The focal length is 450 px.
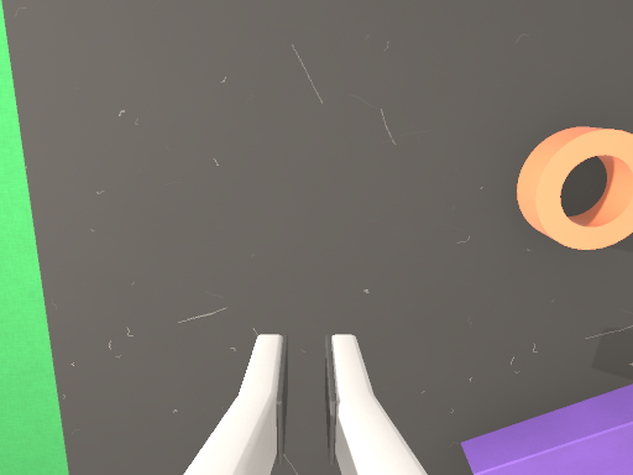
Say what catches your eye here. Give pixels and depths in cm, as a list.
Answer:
- box [561,440]: 23.1 cm

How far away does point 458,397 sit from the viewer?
0.248m

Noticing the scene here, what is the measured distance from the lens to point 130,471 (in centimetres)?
26.1

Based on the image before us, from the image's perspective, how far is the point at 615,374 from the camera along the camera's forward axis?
24.4 centimetres

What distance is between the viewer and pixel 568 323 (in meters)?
0.235

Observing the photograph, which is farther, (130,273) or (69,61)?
(130,273)

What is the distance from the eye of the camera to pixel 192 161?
0.209m

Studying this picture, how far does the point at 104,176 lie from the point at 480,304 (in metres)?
0.196

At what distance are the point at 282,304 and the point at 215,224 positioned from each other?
53 mm

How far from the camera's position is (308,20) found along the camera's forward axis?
0.192 metres

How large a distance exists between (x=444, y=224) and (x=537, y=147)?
0.054 meters

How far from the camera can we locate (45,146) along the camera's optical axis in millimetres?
207

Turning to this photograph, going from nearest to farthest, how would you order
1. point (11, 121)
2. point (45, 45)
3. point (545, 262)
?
1. point (45, 45)
2. point (545, 262)
3. point (11, 121)

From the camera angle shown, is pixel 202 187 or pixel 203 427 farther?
pixel 203 427

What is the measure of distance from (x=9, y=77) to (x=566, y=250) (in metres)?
0.984

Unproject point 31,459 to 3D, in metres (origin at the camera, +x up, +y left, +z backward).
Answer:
(-0.545, 0.700, -1.098)

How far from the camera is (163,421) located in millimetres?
251

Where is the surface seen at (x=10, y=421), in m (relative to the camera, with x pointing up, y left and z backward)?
(-0.437, 0.729, -1.065)
